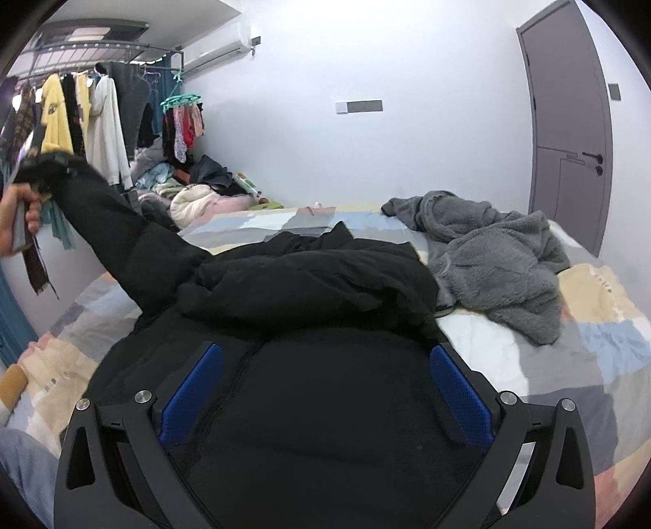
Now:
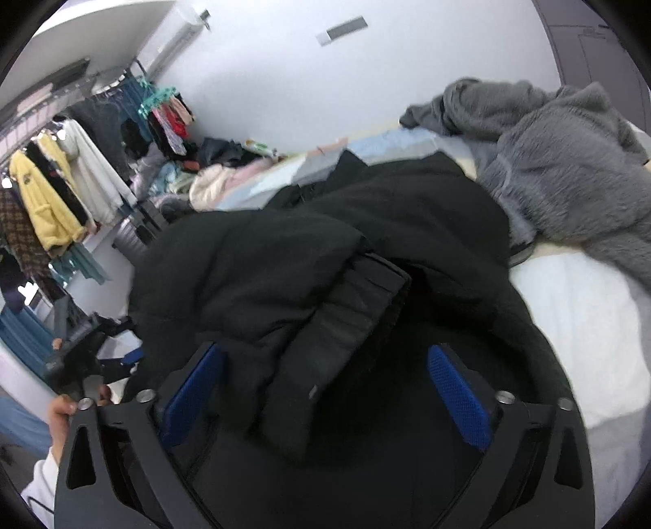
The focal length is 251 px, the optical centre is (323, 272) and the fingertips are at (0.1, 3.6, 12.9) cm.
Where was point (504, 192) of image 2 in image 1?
[441, 275]
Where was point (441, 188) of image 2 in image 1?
[408, 264]
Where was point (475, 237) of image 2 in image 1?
[420, 291]
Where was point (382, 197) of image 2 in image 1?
[375, 261]
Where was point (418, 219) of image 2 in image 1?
[395, 275]
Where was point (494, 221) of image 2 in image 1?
[433, 287]
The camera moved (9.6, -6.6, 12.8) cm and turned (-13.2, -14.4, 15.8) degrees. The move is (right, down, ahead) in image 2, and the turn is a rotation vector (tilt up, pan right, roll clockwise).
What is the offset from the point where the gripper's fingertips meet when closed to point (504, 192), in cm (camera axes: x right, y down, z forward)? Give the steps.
Match in image 1: (441, 275)
Lens distortion: too large to triangulate
Depth by eye: about 20.4 cm
Right of the camera: about 19.3 cm
Down from the camera: about -8.5 cm
Offset = (right, down, depth) - fingertips = (19.3, -8.5, 20.4) - (0.1, 3.6, 12.9) = (19.2, -12.1, 7.5) cm
Would closing now pinch that exact spot? no
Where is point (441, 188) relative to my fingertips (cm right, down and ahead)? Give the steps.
Match in image 1: (408, 264)
Lens distortion: too large to triangulate
Depth by eye: about 16.2 cm
Right of the camera: about 8.7 cm
Down from the camera: about -6.2 cm
Offset = (right, down, depth) - fingertips = (8.7, -6.2, 16.2) - (0.1, 3.6, 12.9) = (8.6, -9.8, 3.3) cm
Would closing now pinch that exact spot? no
